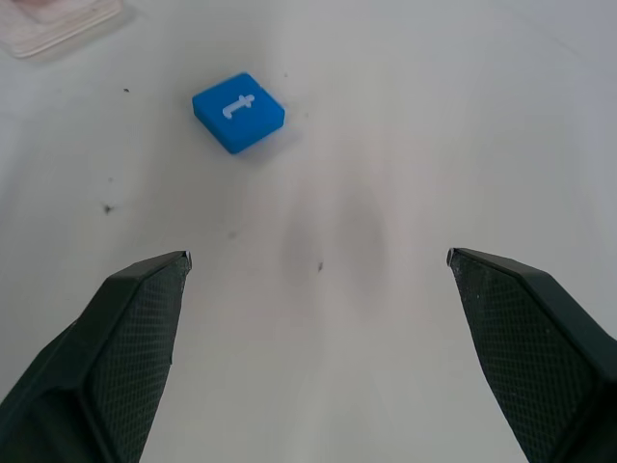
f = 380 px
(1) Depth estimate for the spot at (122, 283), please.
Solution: 7.4 centimetres
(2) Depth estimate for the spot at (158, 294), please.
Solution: 8.0 centimetres
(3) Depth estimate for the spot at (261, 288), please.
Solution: 16.9 centimetres
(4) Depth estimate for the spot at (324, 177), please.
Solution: 19.8 centimetres
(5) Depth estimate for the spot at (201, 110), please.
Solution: 20.1 centimetres
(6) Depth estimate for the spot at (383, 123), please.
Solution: 21.8 centimetres
